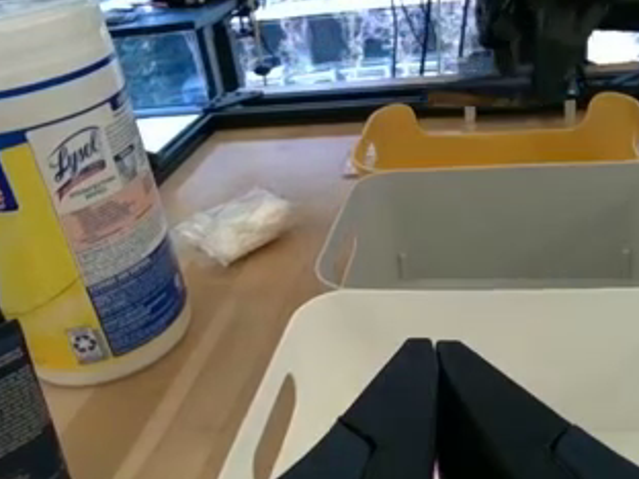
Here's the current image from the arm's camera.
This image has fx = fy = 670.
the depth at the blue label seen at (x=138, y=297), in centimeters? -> 39.4 cm.
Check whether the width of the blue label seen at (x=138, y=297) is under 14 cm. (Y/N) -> Y.
